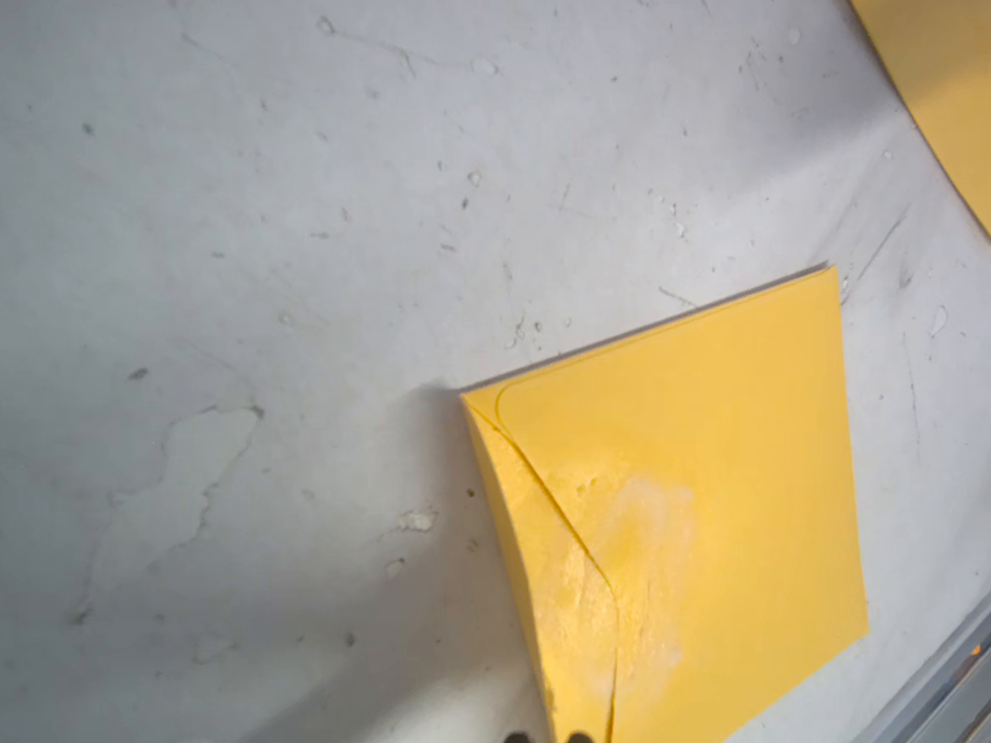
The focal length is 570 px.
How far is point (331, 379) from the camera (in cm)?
10.1
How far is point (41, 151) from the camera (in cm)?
8.0
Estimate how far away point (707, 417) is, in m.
0.14
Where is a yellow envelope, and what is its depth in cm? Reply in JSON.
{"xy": [667, 449], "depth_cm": 13.6}
